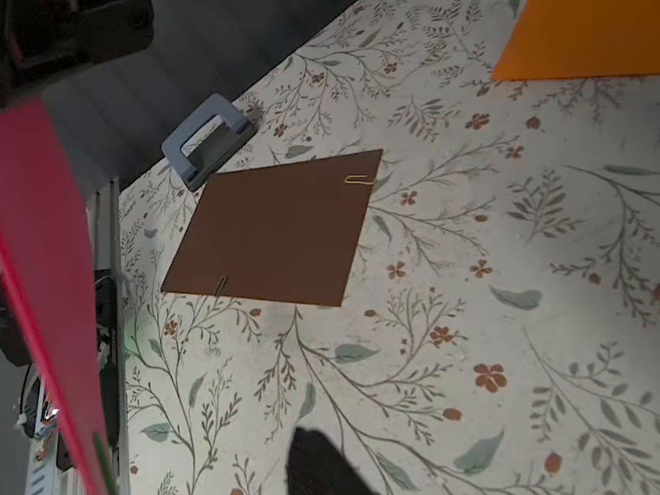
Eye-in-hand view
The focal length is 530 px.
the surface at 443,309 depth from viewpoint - 15.5 in
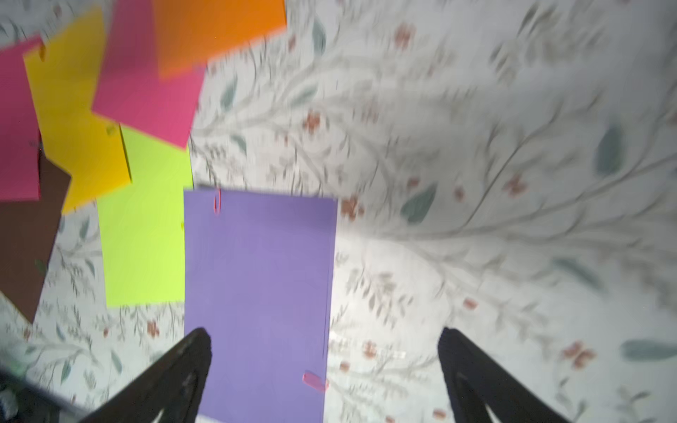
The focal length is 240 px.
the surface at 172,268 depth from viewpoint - 9.7 in
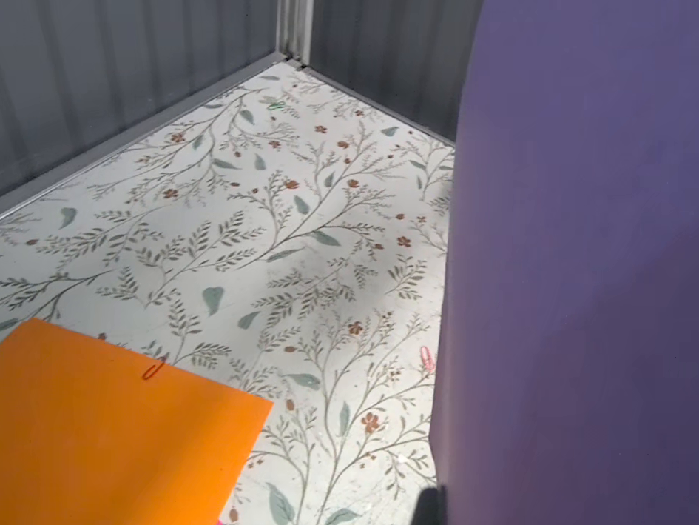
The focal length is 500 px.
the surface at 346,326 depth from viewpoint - 19.5 in
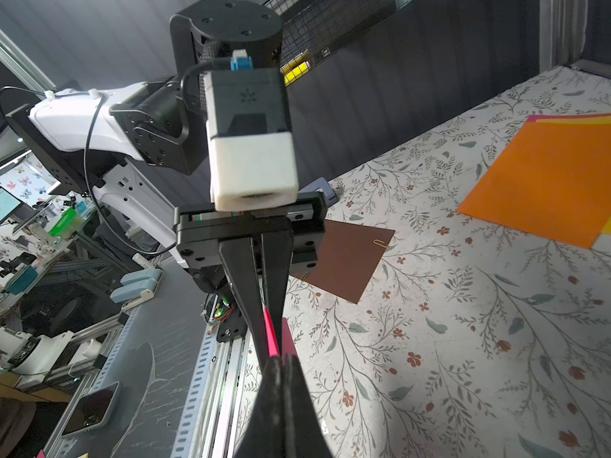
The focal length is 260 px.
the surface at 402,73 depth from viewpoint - 23.4 in
